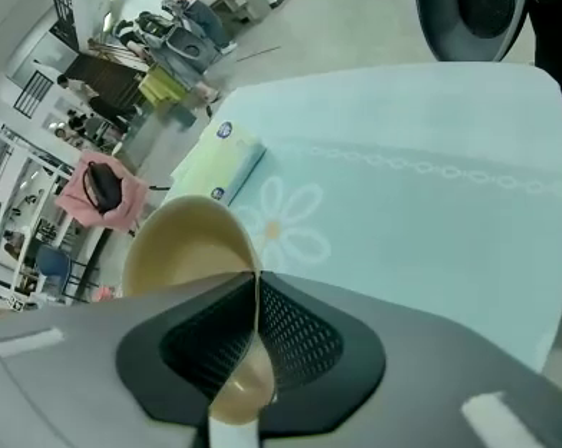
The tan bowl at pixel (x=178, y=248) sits 16 centimeters from the camera.
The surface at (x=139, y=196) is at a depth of 165 centimeters.
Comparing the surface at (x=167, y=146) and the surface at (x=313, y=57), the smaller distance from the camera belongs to the surface at (x=313, y=57).
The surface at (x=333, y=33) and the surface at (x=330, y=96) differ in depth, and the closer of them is the surface at (x=330, y=96).
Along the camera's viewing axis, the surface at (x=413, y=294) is 18 centimeters out.
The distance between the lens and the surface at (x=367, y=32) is 120 centimeters.
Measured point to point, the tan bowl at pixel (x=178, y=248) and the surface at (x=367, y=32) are 195 centimeters apart.
